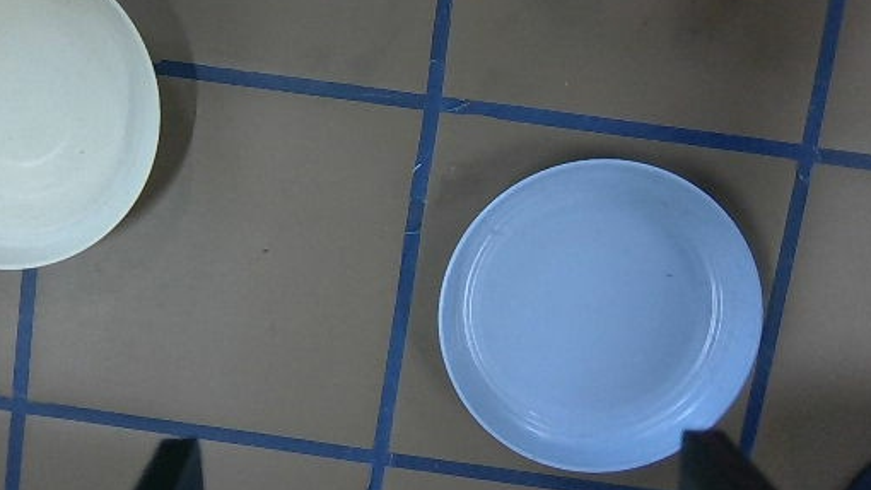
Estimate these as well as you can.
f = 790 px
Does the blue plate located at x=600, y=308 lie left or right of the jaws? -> right
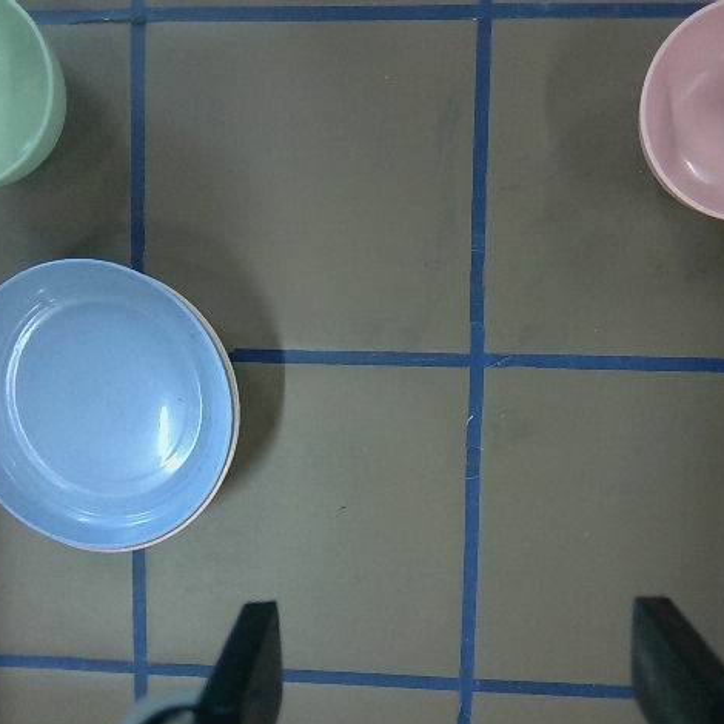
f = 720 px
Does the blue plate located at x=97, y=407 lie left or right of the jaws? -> left
